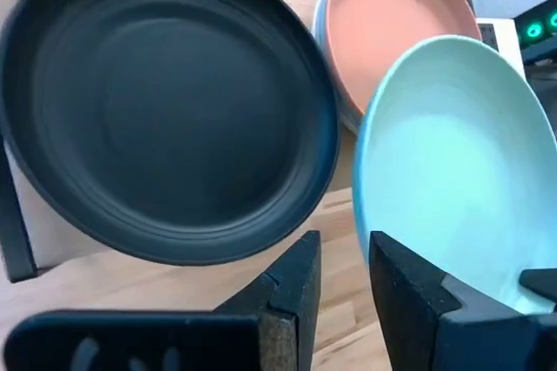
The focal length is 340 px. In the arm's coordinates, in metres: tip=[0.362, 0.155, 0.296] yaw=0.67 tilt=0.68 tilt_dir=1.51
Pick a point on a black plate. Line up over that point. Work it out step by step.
Black plate: at (166, 94)
Spot straight below the gripper: (246, 241)
Error right in the picture ≈ -0.052 m
Error up in the picture ≈ 0.089 m
Picture right, in the arm's axes = (cos(yaw), sin(yaw)) = (cos(0.67), sin(0.67)) = (0.784, 0.621)
Picture up, in the arm's axes = (-sin(yaw), cos(yaw)) = (-0.621, 0.784)
Move = error right · picture right + error up · picture up = -0.052 · (0.784, 0.621) + 0.089 · (-0.621, 0.784) = (-0.096, 0.037) m
Goal = tip + move = (0.362, 0.155) + (-0.096, 0.037) = (0.266, 0.192) m
Distance to move = √((-0.096)² + 0.037²) = 0.103 m
Lined up already (within 0.02 m)? 0.103 ≥ 0.02, so no
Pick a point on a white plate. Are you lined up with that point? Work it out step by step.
White plate: at (459, 184)
Spot straight below the gripper: (246, 241)
Error right in the picture ≈ 0.132 m
Error up in the picture ≈ 0.037 m
Picture right, in the arm's axes = (cos(yaw), sin(yaw)) = (cos(0.67), sin(0.67)) = (0.784, 0.621)
Picture up, in the arm's axes = (-sin(yaw), cos(yaw)) = (-0.621, 0.784)
Move = error right · picture right + error up · picture up = 0.132 · (0.784, 0.621) + 0.037 · (-0.621, 0.784) = (0.081, 0.111) m
Goal = tip + move = (0.362, 0.155) + (0.081, 0.111) = (0.443, 0.266) m
Distance to move = √(0.081² + 0.111²) = 0.137 m
Lined up (within 0.02 m)? 0.137 ≥ 0.02, so no
